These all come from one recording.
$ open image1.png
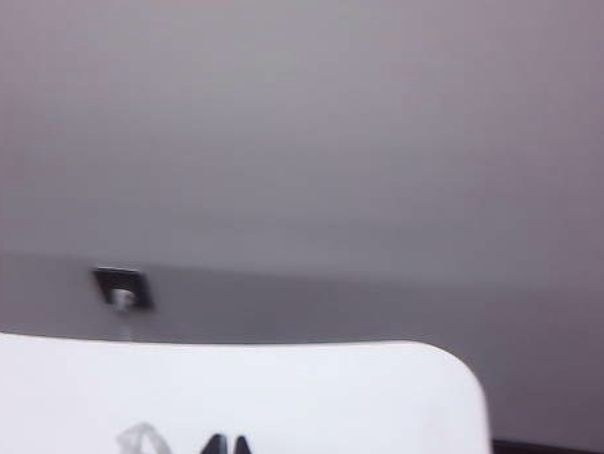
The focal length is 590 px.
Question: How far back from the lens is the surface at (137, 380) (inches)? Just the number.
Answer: 18.8

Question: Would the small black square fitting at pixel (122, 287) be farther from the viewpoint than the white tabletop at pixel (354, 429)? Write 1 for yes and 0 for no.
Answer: 1

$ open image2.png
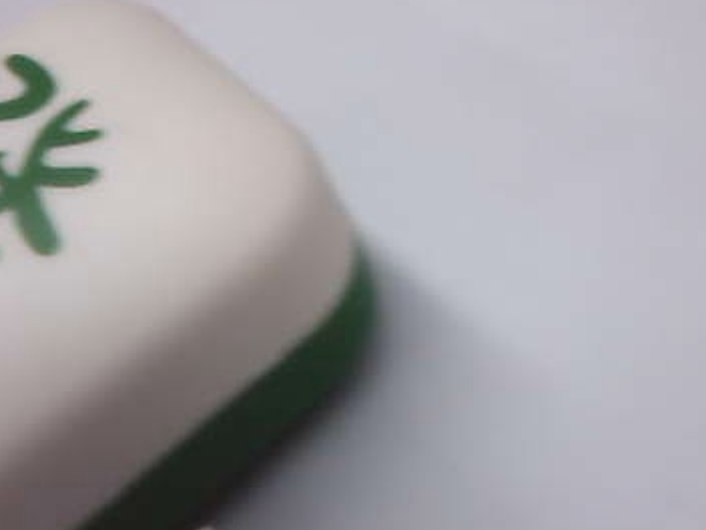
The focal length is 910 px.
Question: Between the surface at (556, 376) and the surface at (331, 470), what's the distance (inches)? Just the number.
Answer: 1.8

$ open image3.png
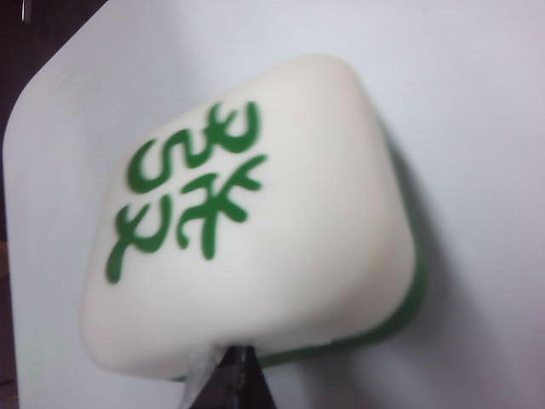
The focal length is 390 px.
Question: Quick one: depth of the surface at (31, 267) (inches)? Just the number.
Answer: 9.6

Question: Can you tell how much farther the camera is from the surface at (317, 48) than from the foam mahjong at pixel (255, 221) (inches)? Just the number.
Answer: 3.0

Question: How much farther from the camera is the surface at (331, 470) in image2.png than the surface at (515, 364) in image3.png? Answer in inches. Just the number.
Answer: 2.3

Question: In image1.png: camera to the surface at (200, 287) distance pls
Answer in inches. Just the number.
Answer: 37.5

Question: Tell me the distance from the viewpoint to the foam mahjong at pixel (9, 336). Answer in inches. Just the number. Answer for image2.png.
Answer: 5.2

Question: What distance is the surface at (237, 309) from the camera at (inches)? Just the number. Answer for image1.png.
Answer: 38.5

